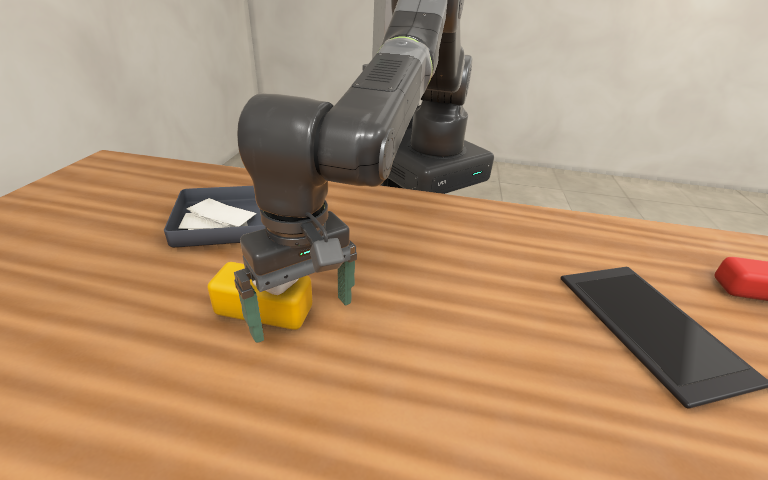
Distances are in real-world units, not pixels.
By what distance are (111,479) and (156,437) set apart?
0.155 feet

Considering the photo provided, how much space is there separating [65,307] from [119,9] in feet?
6.207

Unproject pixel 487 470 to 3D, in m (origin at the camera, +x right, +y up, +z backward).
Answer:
(0.105, -0.234, -0.402)

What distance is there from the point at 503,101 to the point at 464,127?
2193 mm

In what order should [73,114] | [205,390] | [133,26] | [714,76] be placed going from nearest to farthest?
1. [205,390]
2. [73,114]
3. [133,26]
4. [714,76]

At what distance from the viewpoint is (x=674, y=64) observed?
266.0 centimetres

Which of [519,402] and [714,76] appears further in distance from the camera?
[714,76]

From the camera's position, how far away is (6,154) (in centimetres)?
144.6

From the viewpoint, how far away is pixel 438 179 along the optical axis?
3.285 ft

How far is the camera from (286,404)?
0.450 metres

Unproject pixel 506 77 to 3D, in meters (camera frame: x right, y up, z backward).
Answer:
(0.889, 1.180, -2.881)

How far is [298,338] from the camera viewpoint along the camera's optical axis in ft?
1.743

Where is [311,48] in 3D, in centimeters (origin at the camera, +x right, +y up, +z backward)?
(-54.9, 145.1, -300.7)

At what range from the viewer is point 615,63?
271.6cm

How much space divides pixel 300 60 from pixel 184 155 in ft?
3.992

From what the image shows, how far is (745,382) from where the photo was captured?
1.644ft

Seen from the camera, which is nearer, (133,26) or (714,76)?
(133,26)

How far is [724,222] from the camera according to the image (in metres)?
2.582

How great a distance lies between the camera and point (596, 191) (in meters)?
2.865

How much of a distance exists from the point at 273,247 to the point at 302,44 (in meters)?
3.036

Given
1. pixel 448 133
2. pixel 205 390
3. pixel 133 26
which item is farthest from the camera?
pixel 133 26

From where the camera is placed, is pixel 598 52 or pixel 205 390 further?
pixel 598 52

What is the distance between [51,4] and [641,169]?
3.632 m
